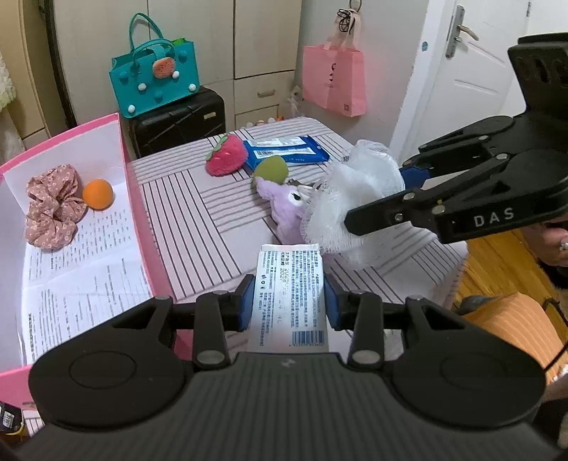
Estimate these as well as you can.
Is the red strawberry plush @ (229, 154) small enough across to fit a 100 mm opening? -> Yes
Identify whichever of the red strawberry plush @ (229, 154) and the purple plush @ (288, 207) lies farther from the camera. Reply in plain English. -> It would be the red strawberry plush.
